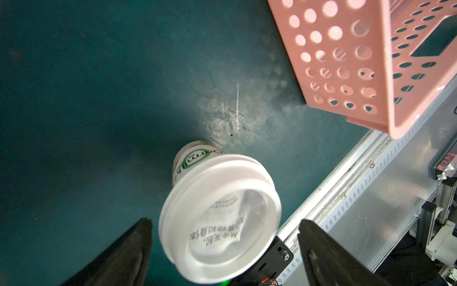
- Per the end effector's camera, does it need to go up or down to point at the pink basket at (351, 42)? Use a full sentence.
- To point right at the pink basket at (351, 42), the image-frame shift for the gripper is up.
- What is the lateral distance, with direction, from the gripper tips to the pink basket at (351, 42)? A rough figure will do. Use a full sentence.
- Measured left/right from the fingertips, the pink basket at (351, 42) sits 8cm to the right.
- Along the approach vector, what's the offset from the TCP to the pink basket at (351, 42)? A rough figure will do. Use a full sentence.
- Along the gripper's pointing direction, the pink basket at (351, 42) lies ahead of the fingertips by 5cm.
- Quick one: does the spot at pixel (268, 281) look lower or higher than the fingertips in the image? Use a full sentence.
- The spot at pixel (268, 281) is lower in the image.
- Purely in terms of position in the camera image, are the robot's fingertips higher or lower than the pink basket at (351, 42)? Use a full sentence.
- The robot's fingertips are lower in the camera image.
